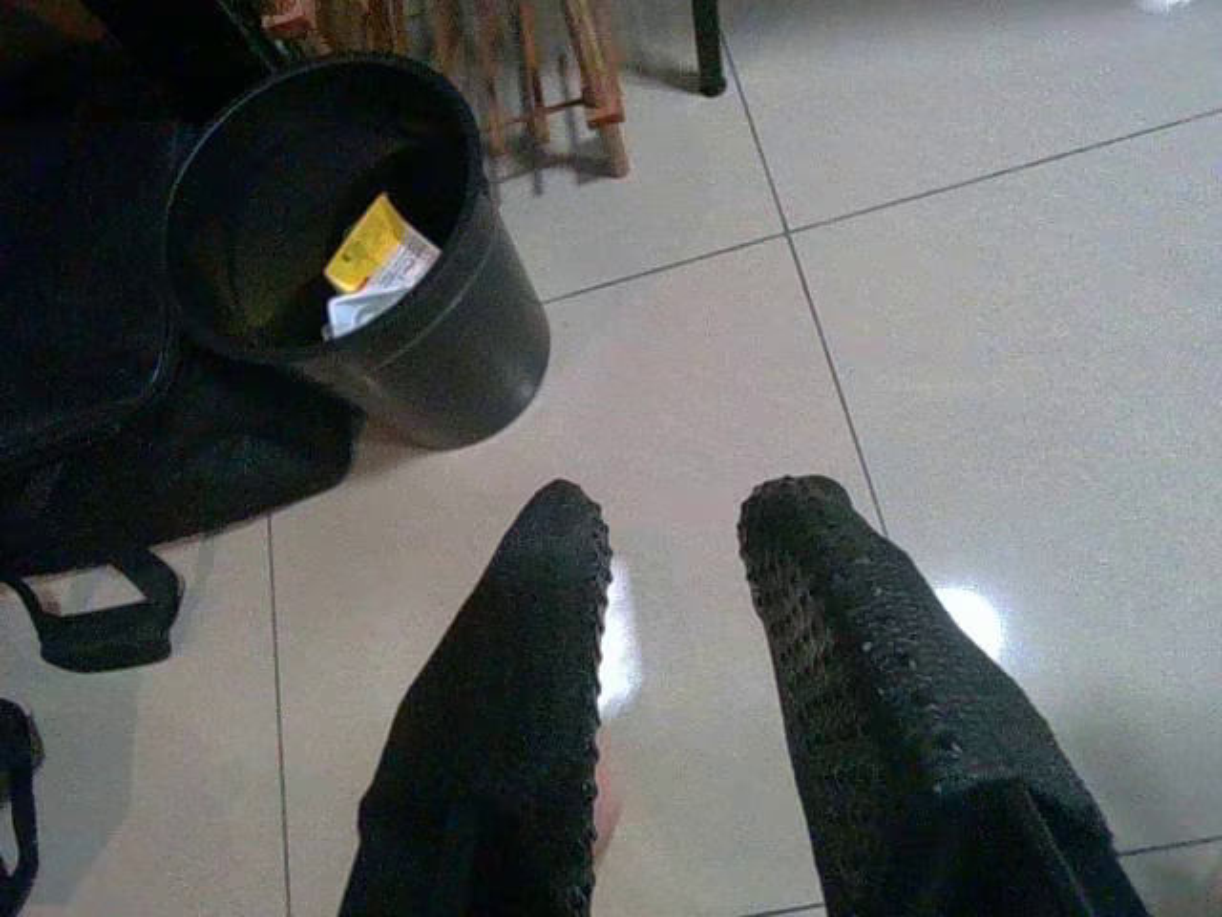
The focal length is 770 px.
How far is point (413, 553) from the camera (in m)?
0.724
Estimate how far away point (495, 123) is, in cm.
82.5
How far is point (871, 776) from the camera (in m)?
0.062
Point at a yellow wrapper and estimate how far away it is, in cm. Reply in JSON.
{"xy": [382, 243], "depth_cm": 67.4}
